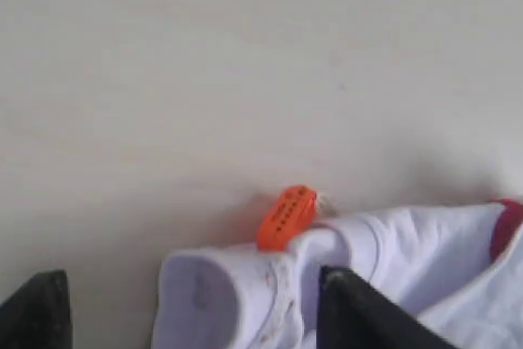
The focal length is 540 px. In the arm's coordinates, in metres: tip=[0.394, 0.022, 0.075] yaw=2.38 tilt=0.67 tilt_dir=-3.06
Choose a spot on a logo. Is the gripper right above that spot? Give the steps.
Logo: at (509, 228)
Spot straight below the gripper: (71, 276)
Error right in the image ≈ 0.225 m
Error up in the image ≈ 0.021 m
Image right, in the arm's axes = (cos(yaw), sin(yaw)) = (cos(2.38), sin(2.38)) = (-0.724, 0.690)
Image up, in the arm's axes = (-sin(yaw), cos(yaw)) = (-0.690, -0.724)
Move = error right · image right + error up · image up = 0.225 · (-0.724, 0.690) + 0.021 · (-0.690, -0.724) = (-0.177, 0.140) m
Goal = tip + move = (0.394, 0.022) + (-0.177, 0.140) = (0.217, 0.162) m
Distance to move = √((-0.177)² + 0.140²) = 0.226 m
Lined up (within 0.02 m)? 0.226 ≥ 0.02, so no
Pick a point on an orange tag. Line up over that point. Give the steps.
Orange tag: at (287, 218)
Spot straight below the gripper: (71, 276)
Error right in the image ≈ 0.081 m
Error up in the image ≈ 0.024 m
Image right, in the arm's axes = (cos(yaw), sin(yaw)) = (cos(2.38), sin(2.38)) = (-0.724, 0.690)
Image up, in the arm's axes = (-sin(yaw), cos(yaw)) = (-0.690, -0.724)
Move = error right · image right + error up · image up = 0.081 · (-0.724, 0.690) + 0.024 · (-0.690, -0.724) = (-0.075, 0.039) m
Goal = tip + move = (0.394, 0.022) + (-0.075, 0.039) = (0.319, 0.061) m
Distance to move = √((-0.075)² + 0.039²) = 0.085 m
Lined up to begin with (within 0.02 m)? 0.085 ≥ 0.02, so no
